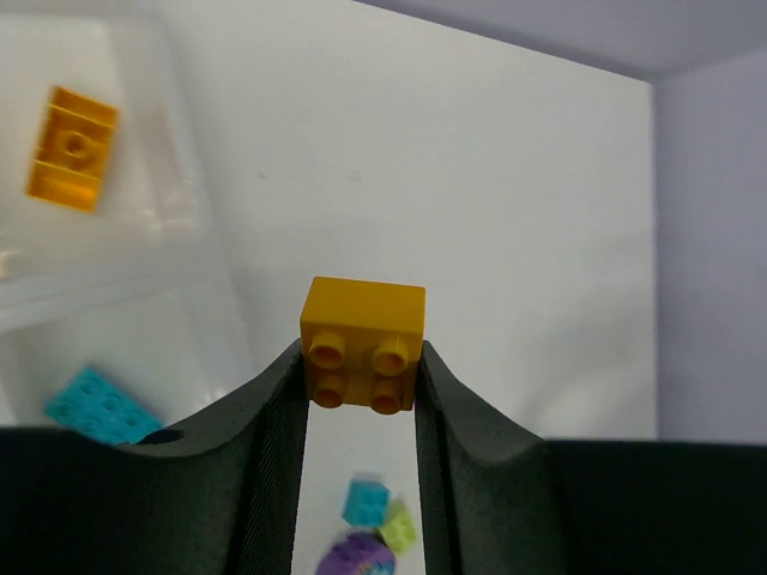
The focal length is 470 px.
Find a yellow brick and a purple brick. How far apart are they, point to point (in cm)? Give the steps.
Yellow brick: at (361, 326), depth ≈ 11.7 cm
Purple brick: at (361, 556), depth ≈ 38.1 cm
Offset across the image ≈ 20.9 cm
Depth offset = 38.1 - 11.7 = 26.4 cm
Total distance = √(offset across the image² + depth offset²) = √(20.9² + 26.4²) = 33.7 cm
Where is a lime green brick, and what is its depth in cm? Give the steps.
Location: (398, 533)
Opposite edges: (383, 541), (411, 516)
Span in the image = √((411 - 383)² + (541 - 516)²) = 38 px
Physical span ≈ 3.2 cm
Distance from the camera = focal length · physical span / span in the image = 470 · 3.2 / 38 = 39.6 cm
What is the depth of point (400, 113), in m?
0.41
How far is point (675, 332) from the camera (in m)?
0.73
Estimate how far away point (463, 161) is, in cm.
46.0
